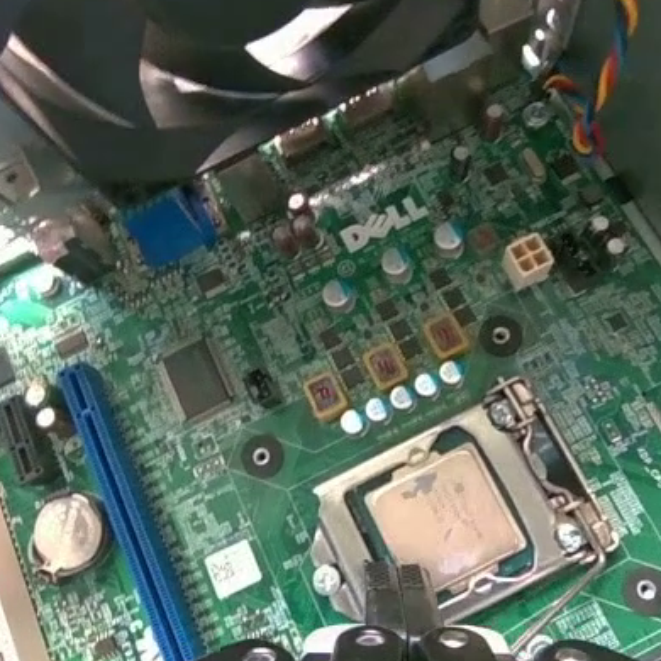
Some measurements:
Q: How much is the width of the round coin battery? Use a full sentence.
A: The round coin battery measures 22 millimeters across.
Q: How wide is the cpu, so I know how far to open the claw? Use a full sentence.
A: The cpu has a width of 32 millimeters.
Q: quick check: the cpu or the large case fan closer to cam? Use a full sentence.
A: Comparing the cpu and the large case fan, the smaller distance from the camera belongs to the large case fan.
Q: distance between the large case fan at pixel column 222, row 22 and the round coin battery at pixel column 70, row 536? Use a full sentence.
A: The segment joining the large case fan and the round coin battery has a length of 139 millimeters.
Q: What's the 3D distance the motherboard at pixel column 324, row 311 to the cpu at pixel column 444, row 511? Use a full sentence.
A: The Euclidean distance from the motherboard to the cpu measures 66 millimeters.
